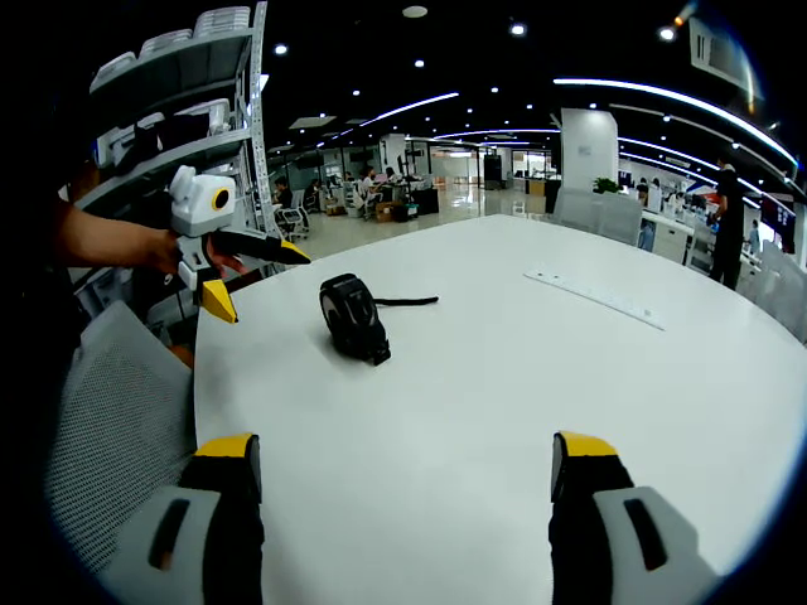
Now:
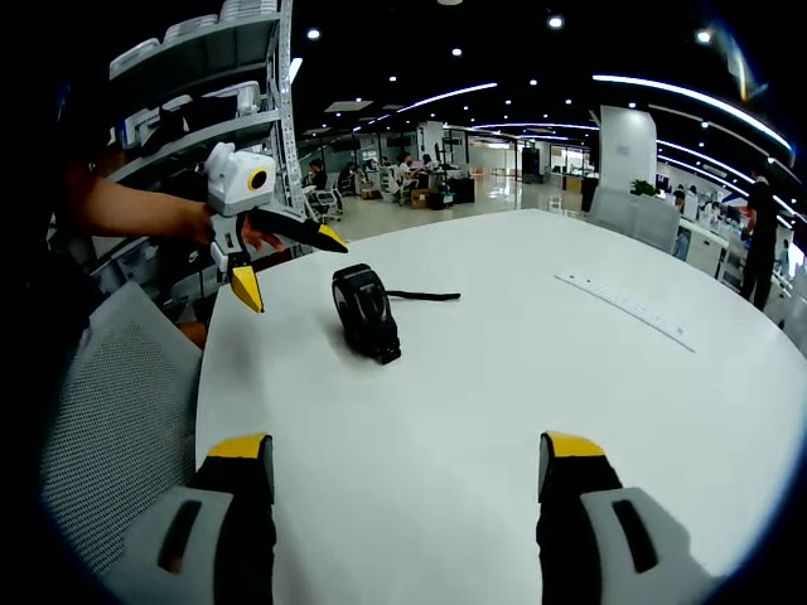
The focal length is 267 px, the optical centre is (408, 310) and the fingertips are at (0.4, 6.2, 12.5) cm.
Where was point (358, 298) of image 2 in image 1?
[348, 304]
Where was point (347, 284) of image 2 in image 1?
[336, 292]
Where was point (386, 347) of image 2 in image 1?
[377, 349]
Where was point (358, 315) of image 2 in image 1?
[349, 321]
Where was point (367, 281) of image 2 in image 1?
[356, 288]
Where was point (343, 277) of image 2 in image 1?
[332, 287]
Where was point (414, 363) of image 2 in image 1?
[403, 366]
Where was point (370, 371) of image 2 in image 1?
[361, 374]
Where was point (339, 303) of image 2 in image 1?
[328, 311]
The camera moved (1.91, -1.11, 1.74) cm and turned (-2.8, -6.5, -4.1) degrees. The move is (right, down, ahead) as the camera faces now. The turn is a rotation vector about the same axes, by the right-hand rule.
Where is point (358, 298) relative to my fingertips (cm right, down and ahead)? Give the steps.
In image 1: (348, 304)
Lens distortion: small
Without the rotation = (348, 304) rotated by (2.8, 6.5, 4.1) degrees = (380, 288)
Disparity in x = 380 - 358 = 22 px
Pixels from centre = 380 - 408 = -28 px
Depth = (focal length * move right - pixels from centre * move ahead) / disparity = (267 * 1.91 - (-28) * 1.74) / 22 = (509.97 - (-48.72)) / 22 = 558.69 / 22 = 25.4 cm
Right of the camera = (x - centre x) * depth / focal length = (358 - 408) * 25.4 / 267 = -4.8 cm
Down from the camera = (y - centre y) * depth / focal length = (298 - 310) * 25.4 / 267 = -1.1 cm
From the fingertips = (right, down, depth) - fingertips = (-4.8, -1.1, 25.4) - (0.4, 6.2, 12.5) = (-5.2, -7.3, 12.9) cm
If I closed now, would that point be between the fingertips? no
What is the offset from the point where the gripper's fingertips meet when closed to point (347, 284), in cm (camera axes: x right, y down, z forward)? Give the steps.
In image 1: (336, 292)
Lens distortion: small
Without the rotation = (336, 292) rotated by (2.8, 6.5, 4.1) degrees = (369, 275)
Disparity in x = 369 - 347 = 22 px
Pixels from centre = 369 - 408 = -39 px
Depth = (focal length * move right - pixels from centre * move ahead) / disparity = (267 * 1.91 - (-39) * 1.74) / 22 = (509.97 - (-67.86)) / 22 = 577.83 / 22 = 26.3 cm
Right of the camera: about -6.1 cm
Down from the camera: about -2.7 cm
From the fingertips = (right, down, depth) - fingertips = (-6.1, -2.7, 26.3) - (0.4, 6.2, 12.5) = (-6.5, -8.9, 13.8) cm
If I closed now, would that point be between the fingertips? no
